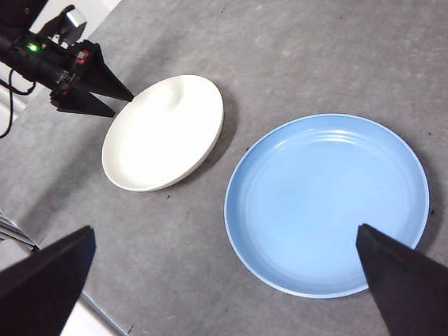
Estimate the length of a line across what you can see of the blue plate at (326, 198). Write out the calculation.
Actual size ≈ 19.7 cm
Edge pixels: (248, 268), (402, 139)
Size in the image = sqrt((402 - 248)^2 + (268 - 139)^2) = 201 px
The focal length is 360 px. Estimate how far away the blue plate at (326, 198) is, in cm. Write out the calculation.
Distance = focal length * actual size / size in the image = 360 * 19.7 / 201 = 35.3 cm
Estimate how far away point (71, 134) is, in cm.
64.3
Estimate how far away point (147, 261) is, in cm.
42.9
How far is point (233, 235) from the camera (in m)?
0.374
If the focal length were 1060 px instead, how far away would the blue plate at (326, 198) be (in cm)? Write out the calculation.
Distance = focal length * actual size / size in the image = 1060 * 19.7 / 201 = 103.9 cm
